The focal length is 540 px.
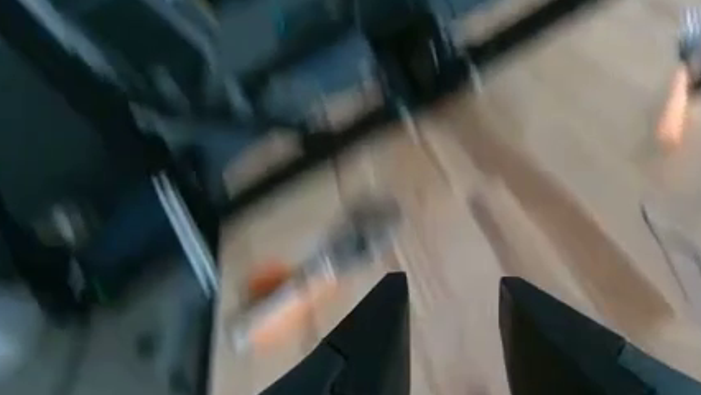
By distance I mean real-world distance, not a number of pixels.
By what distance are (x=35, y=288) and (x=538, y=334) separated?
84.9cm

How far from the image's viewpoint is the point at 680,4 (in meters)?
0.59

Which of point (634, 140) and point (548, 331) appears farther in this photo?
point (634, 140)

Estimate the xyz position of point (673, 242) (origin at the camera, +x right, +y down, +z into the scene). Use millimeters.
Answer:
(248, 35, 381)

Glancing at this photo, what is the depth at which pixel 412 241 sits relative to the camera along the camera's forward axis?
550 millimetres

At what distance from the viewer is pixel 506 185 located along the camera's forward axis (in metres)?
0.53

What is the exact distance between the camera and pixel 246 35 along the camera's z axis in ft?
4.12

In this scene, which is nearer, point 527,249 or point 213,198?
point 527,249

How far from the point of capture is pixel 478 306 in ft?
1.45

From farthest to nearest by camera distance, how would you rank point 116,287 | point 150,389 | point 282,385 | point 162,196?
point 150,389 > point 116,287 > point 162,196 > point 282,385

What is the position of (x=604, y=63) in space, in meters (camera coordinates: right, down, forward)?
(0.294, -0.156, 0.586)

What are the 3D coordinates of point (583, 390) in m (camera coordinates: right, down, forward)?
(0.029, 0.024, 0.063)

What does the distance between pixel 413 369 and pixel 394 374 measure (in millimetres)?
386

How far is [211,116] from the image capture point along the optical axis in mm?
700

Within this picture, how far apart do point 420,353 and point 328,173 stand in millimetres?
351

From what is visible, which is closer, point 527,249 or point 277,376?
point 527,249

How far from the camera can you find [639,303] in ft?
1.19

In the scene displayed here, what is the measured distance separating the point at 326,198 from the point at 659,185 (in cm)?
40.0

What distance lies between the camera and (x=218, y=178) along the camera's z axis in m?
0.88

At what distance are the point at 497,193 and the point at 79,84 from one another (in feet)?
1.60

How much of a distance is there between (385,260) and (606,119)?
10.59 inches

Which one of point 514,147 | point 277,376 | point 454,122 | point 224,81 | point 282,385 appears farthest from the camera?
point 224,81

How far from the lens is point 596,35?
0.63m
